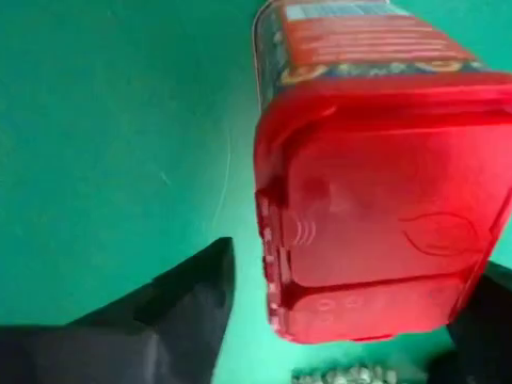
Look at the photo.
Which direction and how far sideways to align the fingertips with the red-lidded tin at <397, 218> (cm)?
Right: 0.7 cm.
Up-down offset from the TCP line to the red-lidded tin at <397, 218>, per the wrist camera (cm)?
Up: 3.0 cm.
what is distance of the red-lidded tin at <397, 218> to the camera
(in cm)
6.3 cm.
